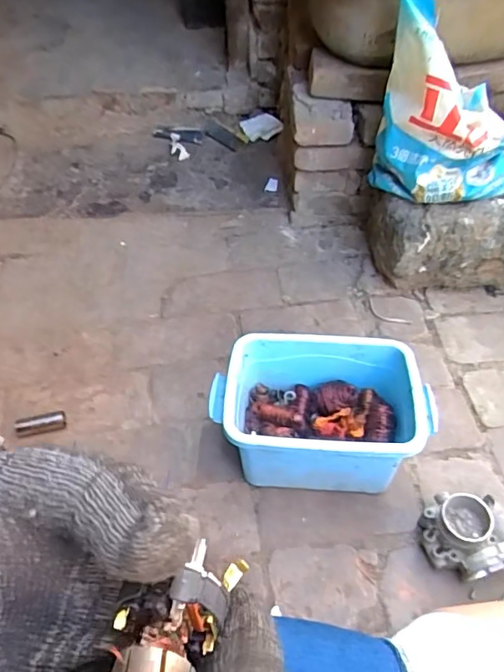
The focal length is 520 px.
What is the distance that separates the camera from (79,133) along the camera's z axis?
1.43 meters

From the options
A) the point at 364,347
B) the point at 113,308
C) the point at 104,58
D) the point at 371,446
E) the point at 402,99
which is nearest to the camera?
the point at 371,446

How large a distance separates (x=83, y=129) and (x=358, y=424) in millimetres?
1148

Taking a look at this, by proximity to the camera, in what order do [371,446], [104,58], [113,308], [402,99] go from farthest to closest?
[104,58], [113,308], [402,99], [371,446]

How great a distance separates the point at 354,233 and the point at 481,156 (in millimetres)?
319

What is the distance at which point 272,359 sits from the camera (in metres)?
0.80

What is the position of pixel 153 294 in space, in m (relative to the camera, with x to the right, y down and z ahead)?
(-0.199, -0.083, 1.049)

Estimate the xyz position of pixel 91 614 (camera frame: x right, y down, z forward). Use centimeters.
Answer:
(-5.2, 9.1, 16.8)

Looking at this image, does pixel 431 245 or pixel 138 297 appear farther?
pixel 138 297

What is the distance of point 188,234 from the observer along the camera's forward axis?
1166mm

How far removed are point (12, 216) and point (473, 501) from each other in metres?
1.13

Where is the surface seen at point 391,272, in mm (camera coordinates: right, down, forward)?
(261, -117, 963)

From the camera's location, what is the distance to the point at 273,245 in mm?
1126

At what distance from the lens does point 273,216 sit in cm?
118.5

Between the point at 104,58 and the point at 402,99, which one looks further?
the point at 104,58

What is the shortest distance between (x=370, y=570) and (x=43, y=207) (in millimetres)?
1065

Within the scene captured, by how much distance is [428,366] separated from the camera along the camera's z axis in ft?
2.94

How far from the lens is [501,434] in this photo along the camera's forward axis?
820 millimetres

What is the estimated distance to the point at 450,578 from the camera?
26.38 inches

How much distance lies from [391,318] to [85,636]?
875 mm

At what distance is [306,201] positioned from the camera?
1.13 m

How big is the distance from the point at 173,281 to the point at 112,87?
2.339 ft

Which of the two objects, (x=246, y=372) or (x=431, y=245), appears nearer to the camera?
(x=246, y=372)
